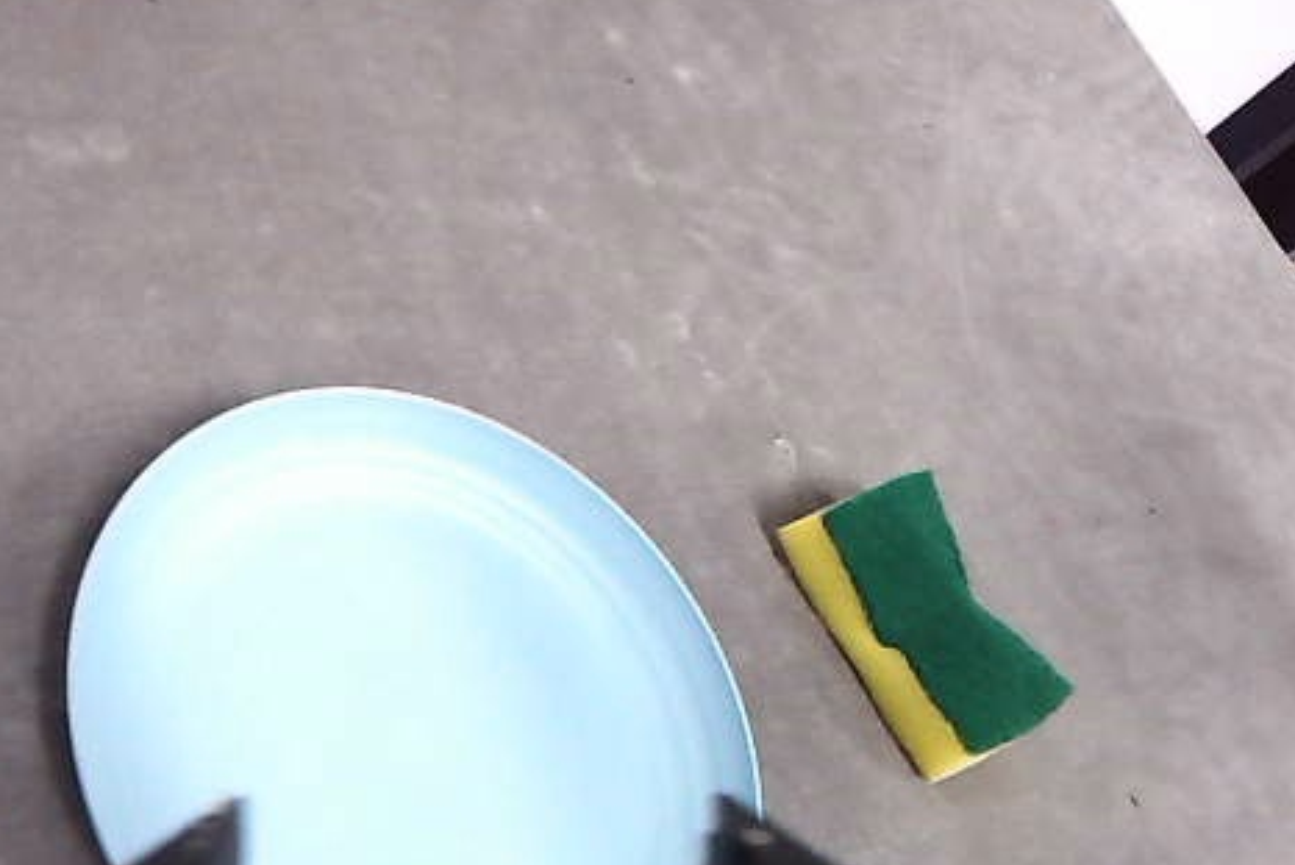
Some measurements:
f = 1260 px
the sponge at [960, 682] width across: 5cm.
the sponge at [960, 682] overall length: 10cm.
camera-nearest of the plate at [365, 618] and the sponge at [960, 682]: The plate.
